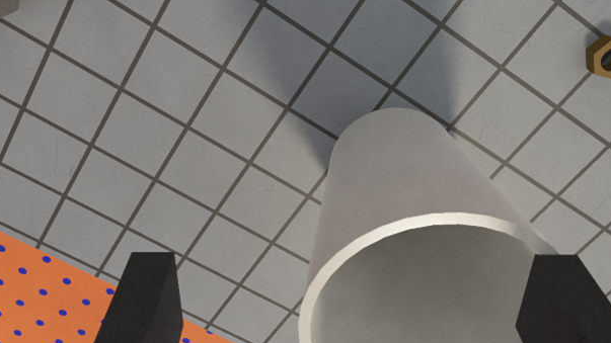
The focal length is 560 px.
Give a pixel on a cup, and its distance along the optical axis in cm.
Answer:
(414, 268), 20.3 cm

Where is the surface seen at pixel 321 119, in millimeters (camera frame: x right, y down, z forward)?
(6, -20, 213)

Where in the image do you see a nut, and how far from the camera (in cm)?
[598, 53], 19.2 cm

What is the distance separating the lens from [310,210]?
0.232 m

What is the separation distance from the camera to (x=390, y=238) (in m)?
0.218

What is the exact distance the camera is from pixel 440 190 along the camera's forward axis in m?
0.137

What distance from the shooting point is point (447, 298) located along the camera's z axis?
7.38 inches

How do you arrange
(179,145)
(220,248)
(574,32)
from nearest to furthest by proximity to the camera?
1. (574,32)
2. (179,145)
3. (220,248)

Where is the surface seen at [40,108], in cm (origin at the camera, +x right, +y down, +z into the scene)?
(-10.1, -2.4, 21.2)

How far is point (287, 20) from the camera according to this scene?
19.5 centimetres

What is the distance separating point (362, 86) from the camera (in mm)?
206

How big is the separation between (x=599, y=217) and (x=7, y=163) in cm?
24.2

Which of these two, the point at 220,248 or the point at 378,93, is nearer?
the point at 378,93

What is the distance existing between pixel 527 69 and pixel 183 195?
14.1cm

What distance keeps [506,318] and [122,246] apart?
159mm

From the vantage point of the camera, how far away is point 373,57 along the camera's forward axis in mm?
201

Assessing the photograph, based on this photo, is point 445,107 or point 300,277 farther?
point 300,277

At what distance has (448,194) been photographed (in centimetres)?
13.5

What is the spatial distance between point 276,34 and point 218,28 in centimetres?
2.0
